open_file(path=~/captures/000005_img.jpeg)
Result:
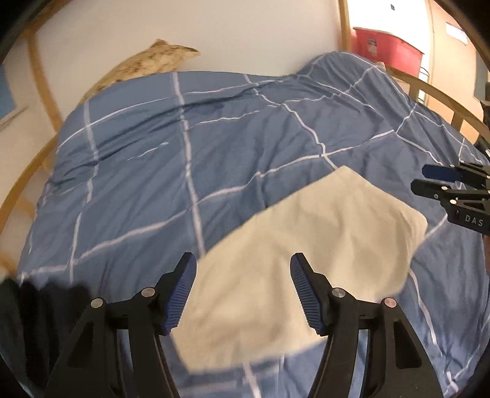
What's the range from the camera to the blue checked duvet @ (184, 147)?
Approximately 423 mm.
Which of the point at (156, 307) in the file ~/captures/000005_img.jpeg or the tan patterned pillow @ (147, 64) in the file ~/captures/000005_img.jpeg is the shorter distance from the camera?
The point at (156, 307) in the file ~/captures/000005_img.jpeg.
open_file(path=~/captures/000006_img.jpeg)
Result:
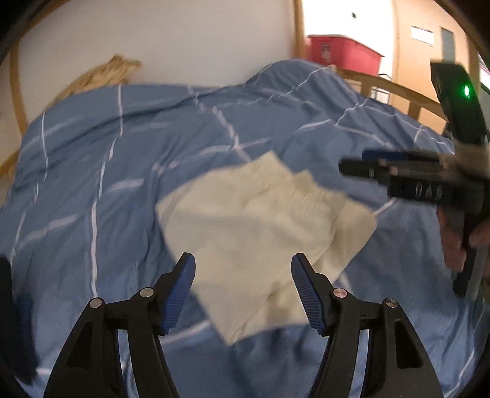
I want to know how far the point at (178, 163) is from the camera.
Approximately 338 mm.
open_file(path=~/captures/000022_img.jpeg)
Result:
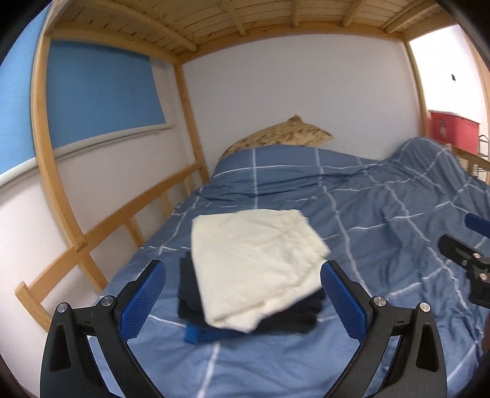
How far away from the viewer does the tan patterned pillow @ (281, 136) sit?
Approximately 915 mm.
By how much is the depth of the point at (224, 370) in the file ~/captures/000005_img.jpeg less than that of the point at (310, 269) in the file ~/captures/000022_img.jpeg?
103 mm.
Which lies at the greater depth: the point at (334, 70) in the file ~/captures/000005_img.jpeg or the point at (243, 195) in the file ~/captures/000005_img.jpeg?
The point at (334, 70) in the file ~/captures/000005_img.jpeg.
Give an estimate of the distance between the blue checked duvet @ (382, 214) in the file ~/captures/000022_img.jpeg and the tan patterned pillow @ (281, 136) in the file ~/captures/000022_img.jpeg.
Approximately 617 mm.
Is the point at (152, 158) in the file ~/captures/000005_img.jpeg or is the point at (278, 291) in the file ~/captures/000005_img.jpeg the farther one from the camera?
The point at (152, 158) in the file ~/captures/000005_img.jpeg.
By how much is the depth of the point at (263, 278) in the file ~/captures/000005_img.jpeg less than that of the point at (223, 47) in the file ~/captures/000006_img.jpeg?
533 mm.
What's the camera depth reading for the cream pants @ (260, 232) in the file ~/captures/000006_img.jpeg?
Approximately 196 mm.
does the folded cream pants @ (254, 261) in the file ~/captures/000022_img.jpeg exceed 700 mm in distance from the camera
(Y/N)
N.
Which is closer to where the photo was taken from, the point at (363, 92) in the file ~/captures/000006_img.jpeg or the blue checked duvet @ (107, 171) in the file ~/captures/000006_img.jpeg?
The blue checked duvet @ (107, 171) in the file ~/captures/000006_img.jpeg.
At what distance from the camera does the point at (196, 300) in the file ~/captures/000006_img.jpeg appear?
Approximately 172 mm.
